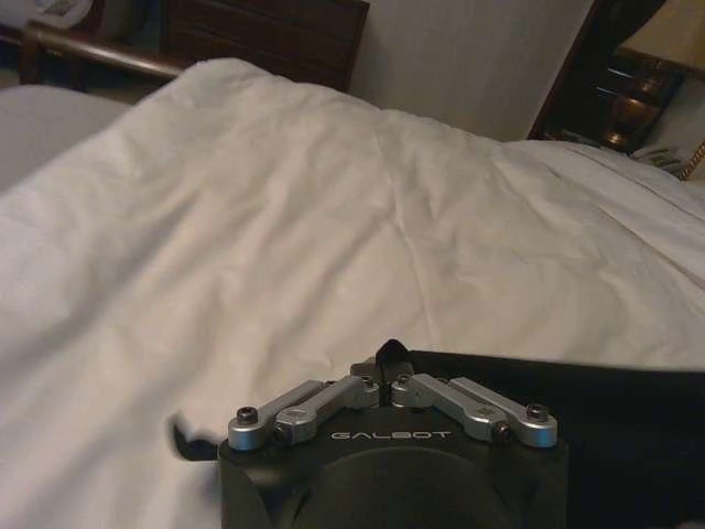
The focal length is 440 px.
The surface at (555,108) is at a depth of 323 centimeters.
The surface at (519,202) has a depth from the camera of 94 centimeters.
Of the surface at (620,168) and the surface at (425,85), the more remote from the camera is the surface at (425,85).
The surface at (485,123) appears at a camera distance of 342 centimeters.
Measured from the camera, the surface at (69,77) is 232 centimeters away.
